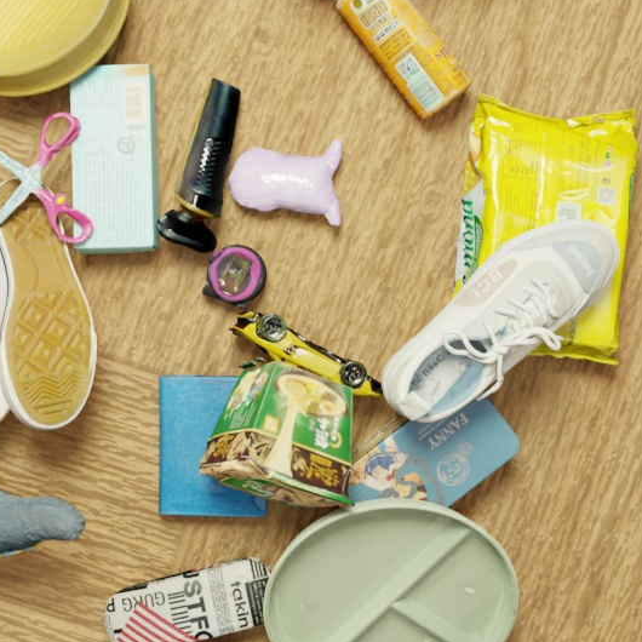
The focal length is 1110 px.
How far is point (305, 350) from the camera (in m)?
1.004
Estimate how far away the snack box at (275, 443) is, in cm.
97.8
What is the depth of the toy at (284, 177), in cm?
104.2
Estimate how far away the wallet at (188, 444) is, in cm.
104.4
